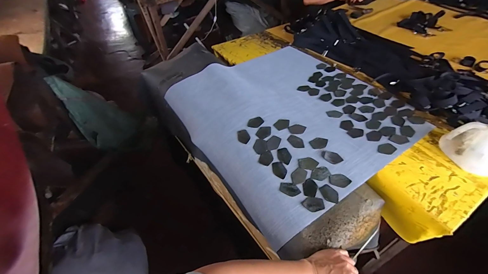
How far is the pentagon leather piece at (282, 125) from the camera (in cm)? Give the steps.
Edge pixels: (273, 126), (289, 121)
Real size ≈ 5.3 cm
Size in the image = √((289 − 273)² + (126 − 121)²) = 17 px
Focal length ≈ 220 px
Distance = focal length × real size ÷ size in the image = 220 × 5.3 ÷ 17 = 68.6 cm
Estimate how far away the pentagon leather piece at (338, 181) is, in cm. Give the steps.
Edge pixels: (329, 176), (349, 183)
Real size ≈ 6.0 cm
Size in the image = √((349 − 329)² + (183 − 176)²) = 21 px
Distance = focal length × real size ÷ size in the image = 220 × 6.0 ÷ 21 = 62.9 cm
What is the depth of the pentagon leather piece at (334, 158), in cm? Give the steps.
Edge pixels: (322, 152), (342, 161)
Real size ≈ 6.4 cm
Size in the image = √((342 − 322)² + (161 − 152)²) = 22 px
Distance = focal length × real size ÷ size in the image = 220 × 6.4 ÷ 22 = 64.0 cm
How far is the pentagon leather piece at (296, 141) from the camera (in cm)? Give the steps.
Edge pixels: (287, 138), (304, 147)
Real size ≈ 5.8 cm
Size in the image = √((304 − 287)² + (147 − 138)²) = 19 px
Distance = focal length × real size ÷ size in the image = 220 × 5.8 ÷ 19 = 67.2 cm
